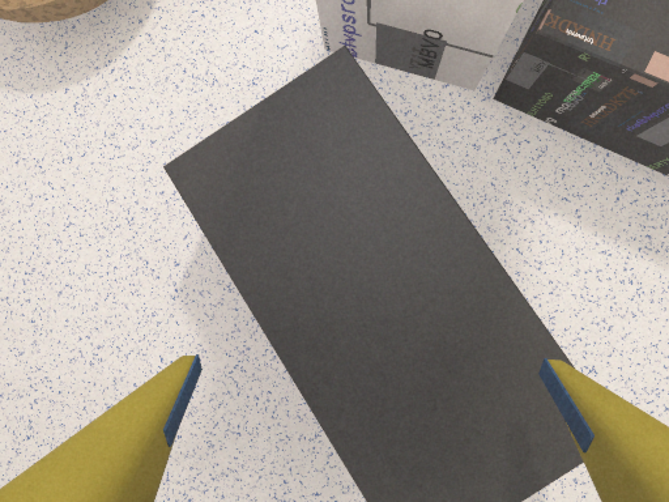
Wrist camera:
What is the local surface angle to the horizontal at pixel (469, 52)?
90 deg.

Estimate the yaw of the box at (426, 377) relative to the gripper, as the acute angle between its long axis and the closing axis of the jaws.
56 deg.

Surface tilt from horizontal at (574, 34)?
0 deg.

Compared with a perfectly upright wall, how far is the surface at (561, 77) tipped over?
0 deg.

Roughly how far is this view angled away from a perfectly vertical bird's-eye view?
7 deg.

